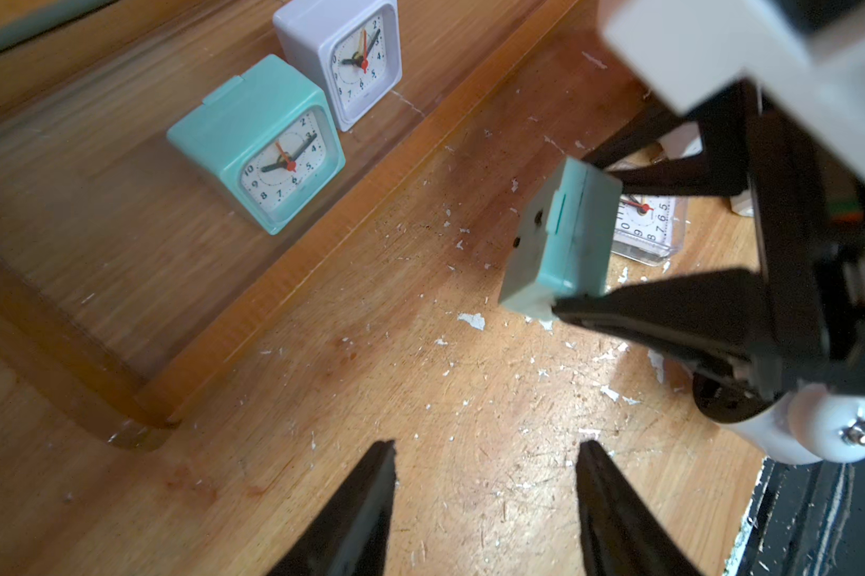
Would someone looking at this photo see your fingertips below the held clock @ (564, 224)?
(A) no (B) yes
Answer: B
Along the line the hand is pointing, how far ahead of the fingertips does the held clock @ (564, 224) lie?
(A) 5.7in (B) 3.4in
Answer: B
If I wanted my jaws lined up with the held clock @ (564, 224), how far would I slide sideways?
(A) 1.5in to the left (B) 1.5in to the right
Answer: B
